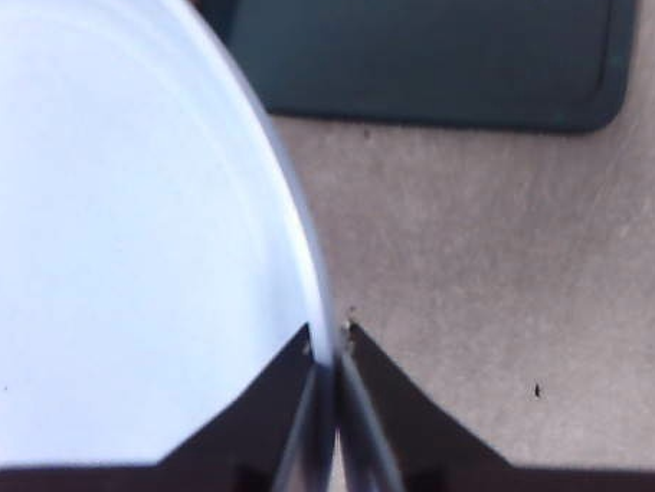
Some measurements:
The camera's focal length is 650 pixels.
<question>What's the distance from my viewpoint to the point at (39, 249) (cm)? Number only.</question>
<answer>18.1</answer>
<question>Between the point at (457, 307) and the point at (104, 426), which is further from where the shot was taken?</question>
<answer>point at (457, 307)</answer>
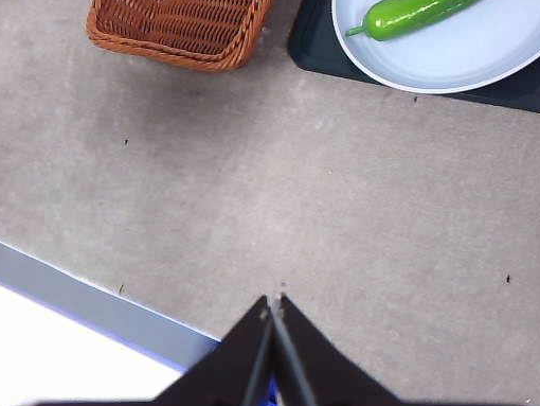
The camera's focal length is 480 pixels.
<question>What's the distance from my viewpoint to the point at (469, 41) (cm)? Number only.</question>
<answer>40.3</answer>
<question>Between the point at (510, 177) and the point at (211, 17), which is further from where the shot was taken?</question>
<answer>point at (211, 17)</answer>
